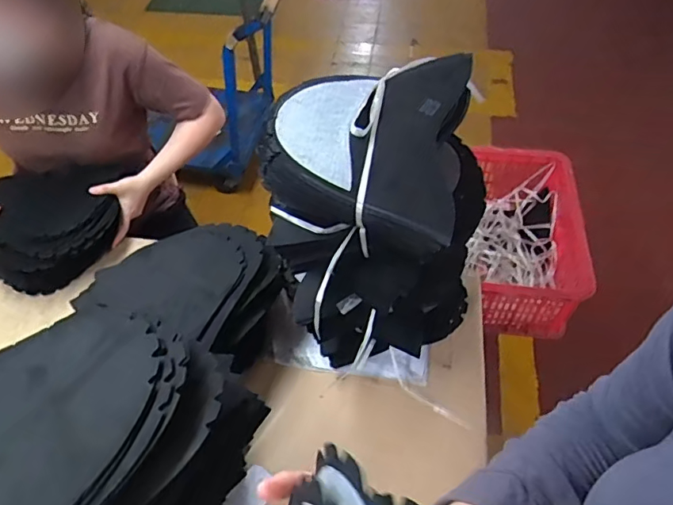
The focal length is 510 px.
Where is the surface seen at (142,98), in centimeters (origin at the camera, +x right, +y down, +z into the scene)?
(-37.9, -30.0, 99.8)

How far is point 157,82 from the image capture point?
38.77 inches

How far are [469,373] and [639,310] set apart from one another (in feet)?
3.291

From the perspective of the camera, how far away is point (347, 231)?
0.589m

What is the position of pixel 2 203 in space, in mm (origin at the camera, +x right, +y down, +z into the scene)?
(-622, -92, 952)

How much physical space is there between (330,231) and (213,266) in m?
0.262

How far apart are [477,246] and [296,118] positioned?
751mm

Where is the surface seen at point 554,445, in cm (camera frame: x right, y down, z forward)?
(17.6, 15.6, 41.7)

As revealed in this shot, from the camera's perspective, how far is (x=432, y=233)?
497 mm

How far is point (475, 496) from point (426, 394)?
457 millimetres

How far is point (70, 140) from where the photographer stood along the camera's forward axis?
0.992 m

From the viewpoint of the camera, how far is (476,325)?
90.5 centimetres

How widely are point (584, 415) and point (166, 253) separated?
0.618m

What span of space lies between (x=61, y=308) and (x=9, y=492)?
574mm

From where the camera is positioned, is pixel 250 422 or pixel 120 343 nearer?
pixel 120 343

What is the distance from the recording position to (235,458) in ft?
1.906

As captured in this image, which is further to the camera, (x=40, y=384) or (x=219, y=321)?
(x=219, y=321)

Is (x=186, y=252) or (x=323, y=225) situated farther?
(x=186, y=252)

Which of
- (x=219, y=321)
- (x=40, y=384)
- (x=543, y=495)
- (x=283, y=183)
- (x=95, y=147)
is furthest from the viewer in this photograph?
(x=95, y=147)

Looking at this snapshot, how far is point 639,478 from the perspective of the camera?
11.65 inches

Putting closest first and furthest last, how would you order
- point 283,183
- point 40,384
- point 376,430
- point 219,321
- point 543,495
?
1. point 543,495
2. point 40,384
3. point 283,183
4. point 219,321
5. point 376,430

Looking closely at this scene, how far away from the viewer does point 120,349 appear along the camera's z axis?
486 millimetres

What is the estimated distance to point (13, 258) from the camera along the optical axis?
881 millimetres
